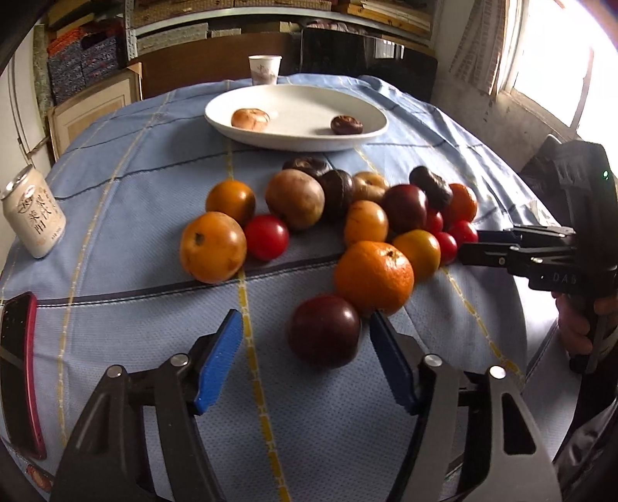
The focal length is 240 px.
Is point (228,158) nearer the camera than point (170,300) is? no
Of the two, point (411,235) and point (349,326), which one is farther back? point (411,235)
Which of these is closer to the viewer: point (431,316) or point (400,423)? point (400,423)
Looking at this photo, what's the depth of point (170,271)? 0.149 m
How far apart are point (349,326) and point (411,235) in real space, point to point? 0.080 m
